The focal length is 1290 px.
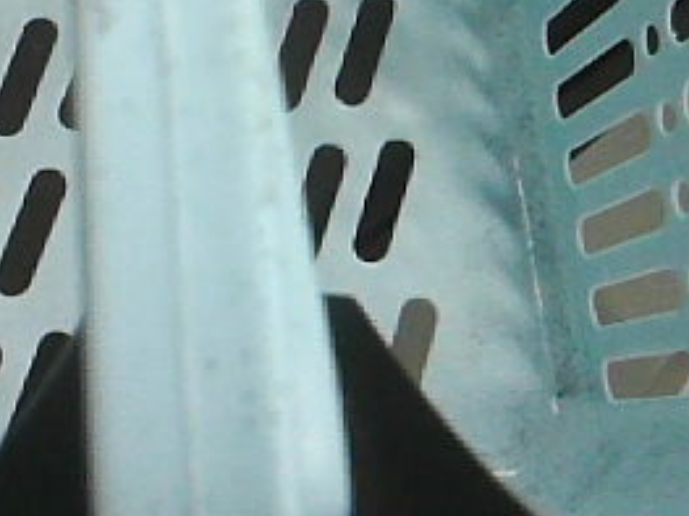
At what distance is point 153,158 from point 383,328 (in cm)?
25.1

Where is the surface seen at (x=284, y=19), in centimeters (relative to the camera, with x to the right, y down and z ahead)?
(-1.6, -6.3, 34.2)

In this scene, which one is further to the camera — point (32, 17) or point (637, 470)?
point (32, 17)

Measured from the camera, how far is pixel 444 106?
343mm

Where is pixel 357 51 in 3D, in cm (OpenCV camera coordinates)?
(0.4, -5.4, 34.2)

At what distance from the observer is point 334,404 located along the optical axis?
0.313ft

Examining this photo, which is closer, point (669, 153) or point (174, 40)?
point (174, 40)

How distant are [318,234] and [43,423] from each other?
0.786 ft

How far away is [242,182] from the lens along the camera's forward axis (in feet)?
0.28

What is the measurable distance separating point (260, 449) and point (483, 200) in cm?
26.3

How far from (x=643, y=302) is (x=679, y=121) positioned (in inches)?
2.02

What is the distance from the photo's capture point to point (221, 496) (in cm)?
8.0

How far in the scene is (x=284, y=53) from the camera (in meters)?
0.34

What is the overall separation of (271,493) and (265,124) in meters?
0.02

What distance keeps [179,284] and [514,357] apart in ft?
0.85

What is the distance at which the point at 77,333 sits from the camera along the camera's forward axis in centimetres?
32.0

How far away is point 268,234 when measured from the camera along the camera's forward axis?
0.280 feet

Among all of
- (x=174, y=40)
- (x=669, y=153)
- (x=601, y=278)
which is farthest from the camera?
(x=601, y=278)

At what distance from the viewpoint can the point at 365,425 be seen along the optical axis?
3.75 inches

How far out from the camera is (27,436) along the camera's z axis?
0.09 m

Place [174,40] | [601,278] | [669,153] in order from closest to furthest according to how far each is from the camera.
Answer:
[174,40] < [669,153] < [601,278]

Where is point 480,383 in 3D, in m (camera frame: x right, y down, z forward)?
(0.033, 0.030, 0.334)
